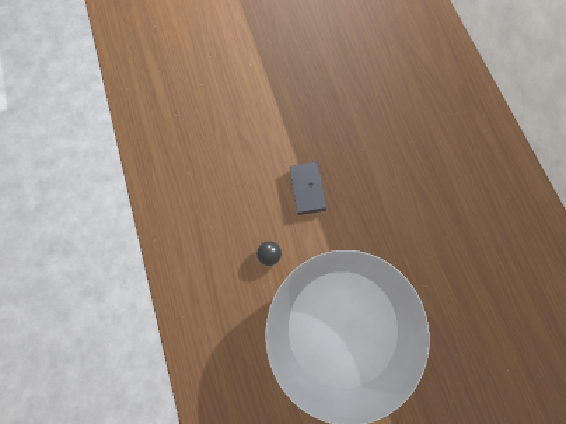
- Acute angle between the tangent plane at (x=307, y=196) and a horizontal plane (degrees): 0°
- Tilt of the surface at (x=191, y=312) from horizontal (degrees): 0°
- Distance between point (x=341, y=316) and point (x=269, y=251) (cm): 15.2 cm
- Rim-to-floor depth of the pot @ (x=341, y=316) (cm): 9.1 cm
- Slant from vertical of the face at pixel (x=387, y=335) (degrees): 90°
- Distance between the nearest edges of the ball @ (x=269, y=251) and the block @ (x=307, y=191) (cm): 5.9 cm
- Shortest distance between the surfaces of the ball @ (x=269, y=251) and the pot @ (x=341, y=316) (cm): 4.4 cm
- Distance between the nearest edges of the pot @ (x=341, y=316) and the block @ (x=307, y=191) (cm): 8.8 cm
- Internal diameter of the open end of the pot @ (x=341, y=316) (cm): 21.5 cm
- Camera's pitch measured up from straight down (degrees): 13°
